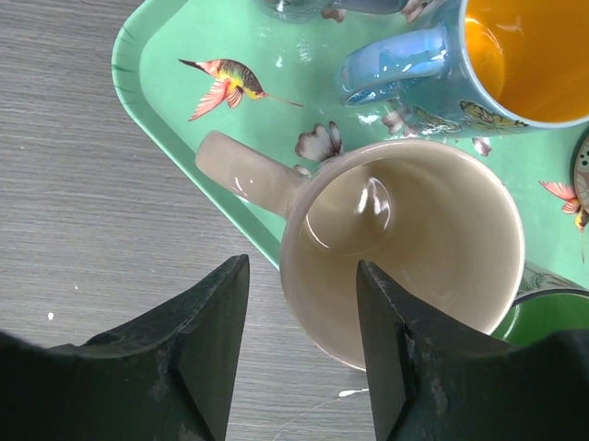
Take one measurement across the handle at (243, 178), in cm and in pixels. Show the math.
Real span ≈ 1.8 cm
Edges: (236, 194), (258, 152)
Span in pixels = sqrt((258 - 236)^2 + (194 - 152)^2) = 47 px
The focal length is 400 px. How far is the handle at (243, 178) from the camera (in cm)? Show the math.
Distance = focal length * real span / span in pixels = 400 * 1.8 / 47 = 15.3 cm
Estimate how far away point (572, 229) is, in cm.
29.9
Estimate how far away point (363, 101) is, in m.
0.254
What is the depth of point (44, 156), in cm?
26.7
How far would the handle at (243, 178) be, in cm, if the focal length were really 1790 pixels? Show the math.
Distance = focal length * real span / span in pixels = 1790 * 1.8 / 47 = 68.6 cm
